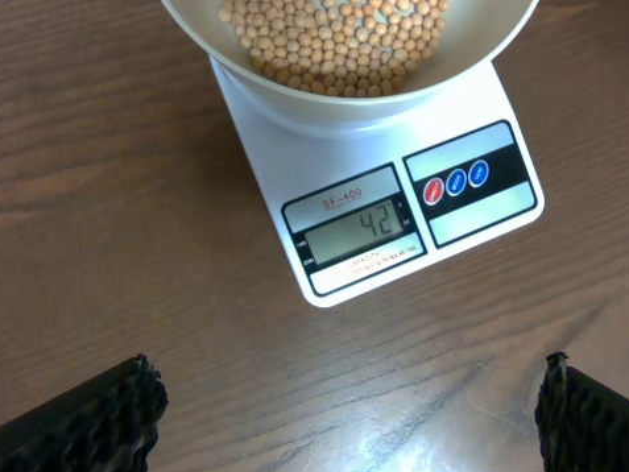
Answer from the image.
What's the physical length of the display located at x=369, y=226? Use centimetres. Approx. 5.1 centimetres
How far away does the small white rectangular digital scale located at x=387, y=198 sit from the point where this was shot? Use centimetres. Approx. 24.0 centimetres
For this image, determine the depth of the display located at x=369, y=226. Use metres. Approx. 0.238 metres
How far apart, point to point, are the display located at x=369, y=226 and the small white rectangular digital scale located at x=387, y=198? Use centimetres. Approx. 1.8 centimetres
